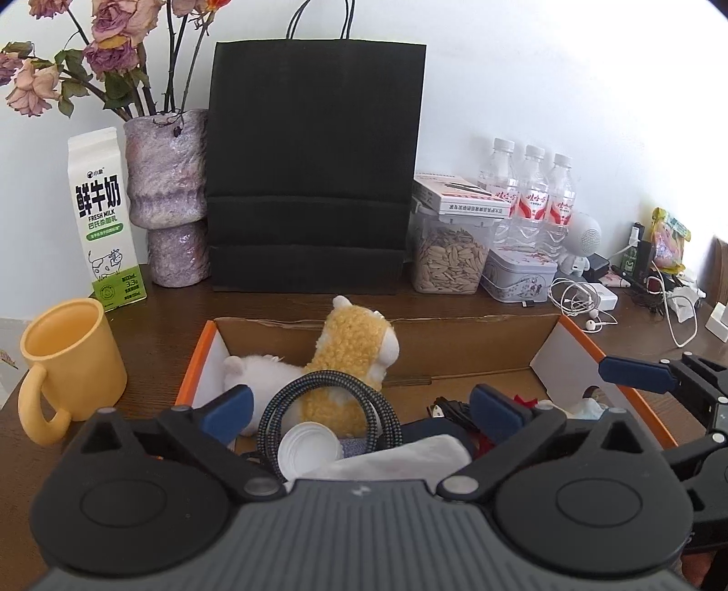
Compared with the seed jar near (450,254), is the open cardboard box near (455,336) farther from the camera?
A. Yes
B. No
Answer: B
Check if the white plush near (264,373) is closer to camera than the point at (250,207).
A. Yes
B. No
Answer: A
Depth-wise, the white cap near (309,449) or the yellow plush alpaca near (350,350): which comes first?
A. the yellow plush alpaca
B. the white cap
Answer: B
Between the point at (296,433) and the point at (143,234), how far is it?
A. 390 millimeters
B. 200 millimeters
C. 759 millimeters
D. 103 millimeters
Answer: A
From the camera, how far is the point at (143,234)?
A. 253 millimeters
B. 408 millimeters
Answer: B
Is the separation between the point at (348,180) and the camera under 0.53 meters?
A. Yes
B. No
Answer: A
